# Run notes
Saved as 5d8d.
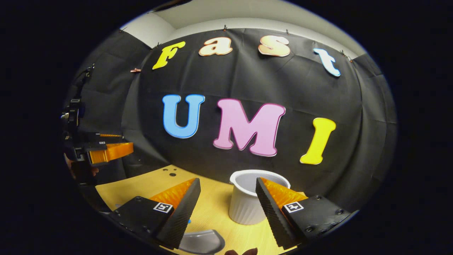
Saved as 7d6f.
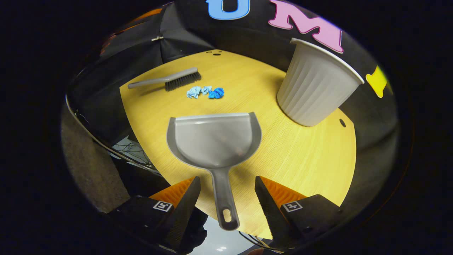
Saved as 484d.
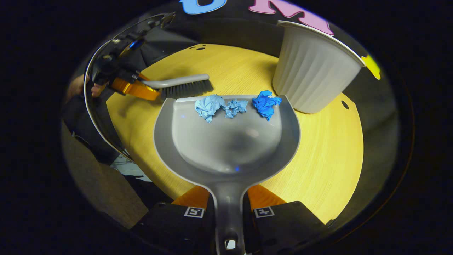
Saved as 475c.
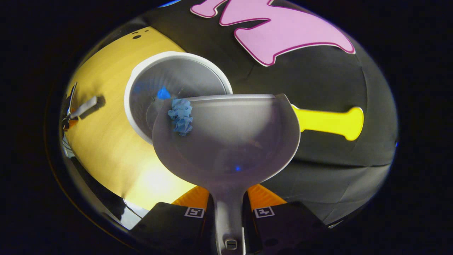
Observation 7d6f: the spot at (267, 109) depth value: 0.328 m
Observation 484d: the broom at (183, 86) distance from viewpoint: 0.218 m
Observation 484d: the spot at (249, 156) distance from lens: 0.154 m
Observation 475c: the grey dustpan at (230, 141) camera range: 0.164 m
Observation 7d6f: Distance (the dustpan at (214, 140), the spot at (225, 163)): 0.064 m
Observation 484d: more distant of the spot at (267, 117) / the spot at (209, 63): the spot at (209, 63)
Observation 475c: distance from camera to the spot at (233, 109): 0.173 m
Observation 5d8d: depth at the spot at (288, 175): 0.529 m
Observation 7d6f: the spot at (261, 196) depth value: 0.110 m
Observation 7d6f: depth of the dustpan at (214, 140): 0.252 m
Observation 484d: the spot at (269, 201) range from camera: 0.079 m
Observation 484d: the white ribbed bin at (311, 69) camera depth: 0.116 m
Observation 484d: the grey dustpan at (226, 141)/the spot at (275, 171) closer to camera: the spot at (275, 171)
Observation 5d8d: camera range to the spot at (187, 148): 0.676 m
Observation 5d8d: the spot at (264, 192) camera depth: 0.101 m
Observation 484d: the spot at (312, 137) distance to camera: 0.191 m
